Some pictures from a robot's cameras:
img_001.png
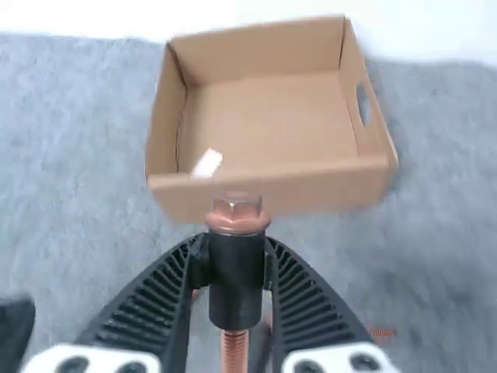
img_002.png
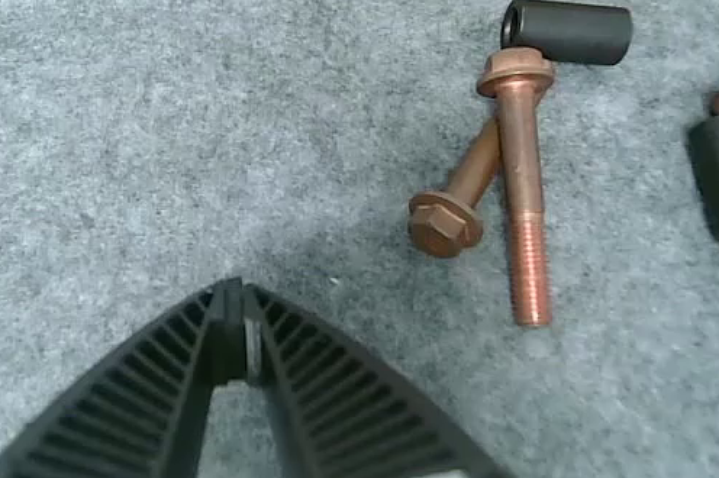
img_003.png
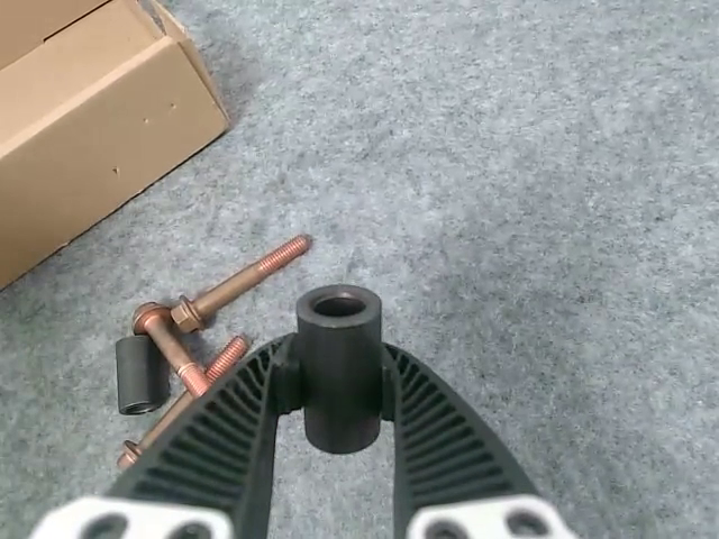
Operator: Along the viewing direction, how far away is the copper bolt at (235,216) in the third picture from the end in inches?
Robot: Approximately 4.5 inches.
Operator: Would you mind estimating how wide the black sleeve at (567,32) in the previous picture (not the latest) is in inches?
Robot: Best guess: 0.7 inches.
